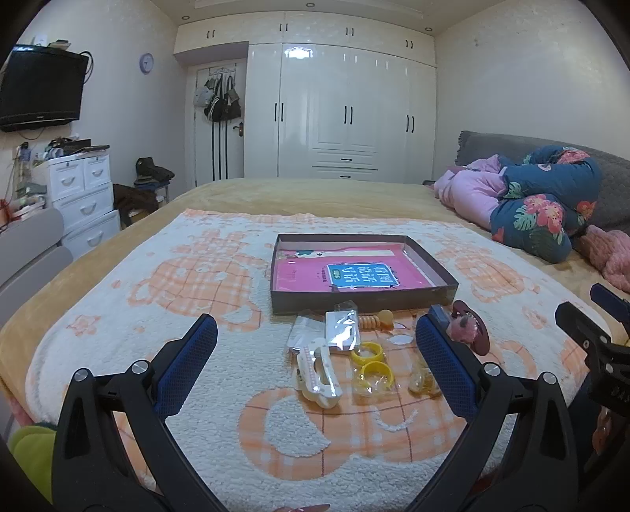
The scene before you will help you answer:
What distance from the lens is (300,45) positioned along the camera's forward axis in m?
2.07

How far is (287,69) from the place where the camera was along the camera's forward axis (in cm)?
219.2

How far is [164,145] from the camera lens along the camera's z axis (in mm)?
2300

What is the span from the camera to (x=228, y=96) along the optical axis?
2.62 meters

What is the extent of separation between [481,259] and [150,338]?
704mm

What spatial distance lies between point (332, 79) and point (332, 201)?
215.6cm

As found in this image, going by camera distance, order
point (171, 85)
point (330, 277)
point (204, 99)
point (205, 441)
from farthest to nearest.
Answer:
point (204, 99)
point (171, 85)
point (330, 277)
point (205, 441)

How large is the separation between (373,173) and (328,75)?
4.360 ft

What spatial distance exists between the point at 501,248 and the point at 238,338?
761 millimetres

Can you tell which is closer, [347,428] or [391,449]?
[391,449]

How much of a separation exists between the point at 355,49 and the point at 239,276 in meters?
3.05

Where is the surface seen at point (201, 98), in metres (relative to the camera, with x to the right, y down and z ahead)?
(-1.561, -2.087, 2.581)

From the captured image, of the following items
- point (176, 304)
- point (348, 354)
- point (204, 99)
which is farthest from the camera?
point (204, 99)

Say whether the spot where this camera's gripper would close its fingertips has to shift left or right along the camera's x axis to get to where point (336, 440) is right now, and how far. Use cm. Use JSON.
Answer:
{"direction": "right", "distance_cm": 1.9}

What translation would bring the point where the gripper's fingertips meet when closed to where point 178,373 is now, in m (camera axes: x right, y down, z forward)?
(-0.047, 0.008, -0.064)

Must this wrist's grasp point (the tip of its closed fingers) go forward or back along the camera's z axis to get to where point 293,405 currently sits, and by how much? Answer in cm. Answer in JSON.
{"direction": "forward", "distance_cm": 6.2}

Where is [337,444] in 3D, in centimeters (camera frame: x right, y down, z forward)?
(1.9, 16.4, 15.7)

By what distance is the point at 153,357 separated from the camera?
21.9 centimetres

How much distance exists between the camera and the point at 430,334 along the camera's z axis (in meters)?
0.09

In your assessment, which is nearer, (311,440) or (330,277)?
(311,440)

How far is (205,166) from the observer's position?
3.04 metres

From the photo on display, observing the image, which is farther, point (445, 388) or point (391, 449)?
point (391, 449)

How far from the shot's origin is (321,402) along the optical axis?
0.19 m

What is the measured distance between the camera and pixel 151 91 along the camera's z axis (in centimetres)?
172.2

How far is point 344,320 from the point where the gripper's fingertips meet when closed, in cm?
17.6

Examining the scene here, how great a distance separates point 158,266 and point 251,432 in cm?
38.2

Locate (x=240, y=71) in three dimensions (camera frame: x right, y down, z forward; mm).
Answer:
(-1005, -2427, 2502)
